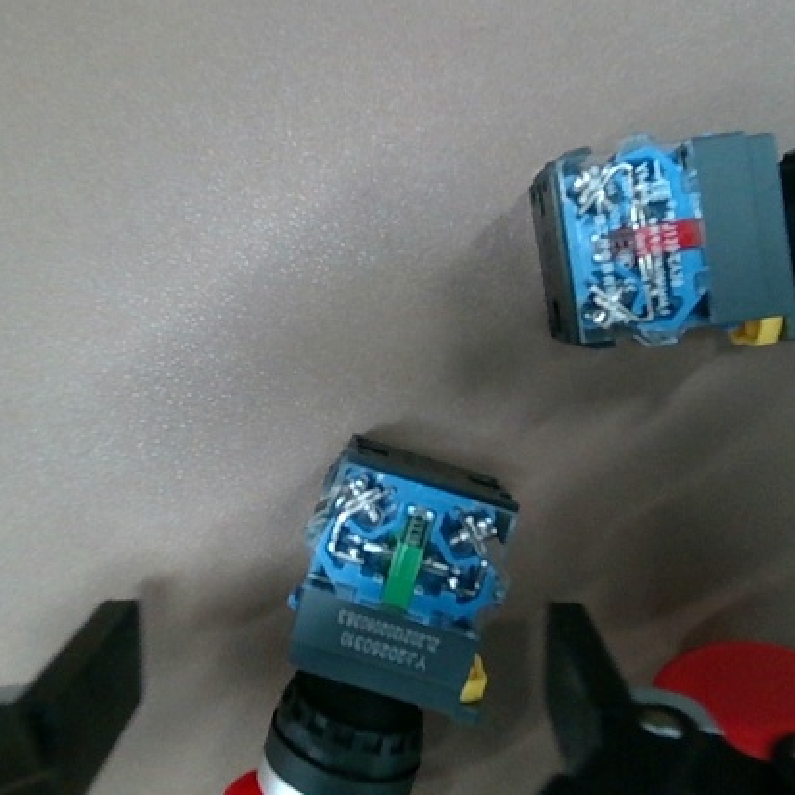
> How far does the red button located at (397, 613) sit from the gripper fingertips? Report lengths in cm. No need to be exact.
4
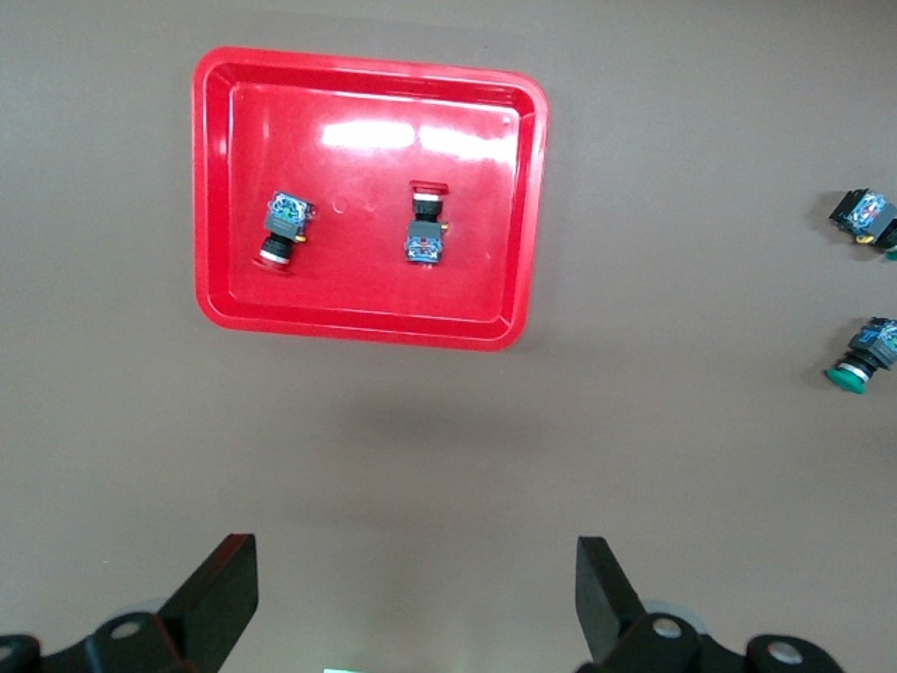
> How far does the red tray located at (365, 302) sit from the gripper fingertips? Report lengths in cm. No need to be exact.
43
